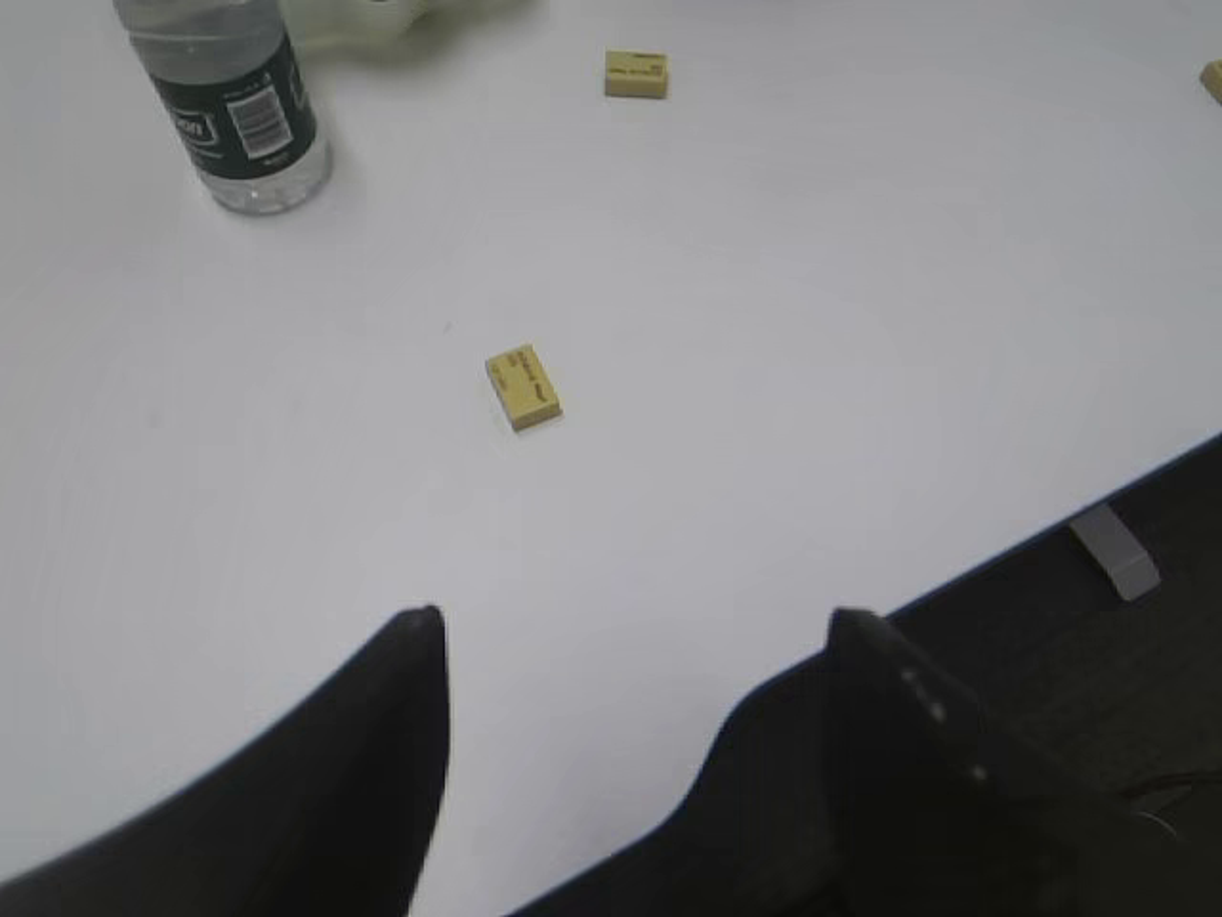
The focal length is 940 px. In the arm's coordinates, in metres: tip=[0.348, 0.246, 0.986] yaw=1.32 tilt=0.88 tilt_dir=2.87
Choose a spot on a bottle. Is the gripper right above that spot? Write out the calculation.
Bottle: pixel (218, 58)
Where the gripper would land: (601, 850)
Error right in the picture ≈ -0.155 m
Error up in the picture ≈ 0.275 m
Picture right, in the arm's axes = (cos(yaw), sin(yaw)) = (cos(1.32), sin(1.32)) = (0.248, 0.969)
Picture up, in the arm's axes = (-sin(yaw), cos(yaw)) = (-0.969, 0.248)
Move = error right * picture right + error up * picture up = -0.155 * (0.248, 0.969) + 0.275 * (-0.969, 0.248) = (-0.305, -0.082) m
New position = tip + move = (0.348, 0.246) + (-0.305, -0.082) = (0.043, 0.164) m
Length of the move = sqrt((-0.305)^2 + (-0.082)^2) = 0.316 m
Lined up (within 0.02 m)? 0.316 >= 0.02, so no
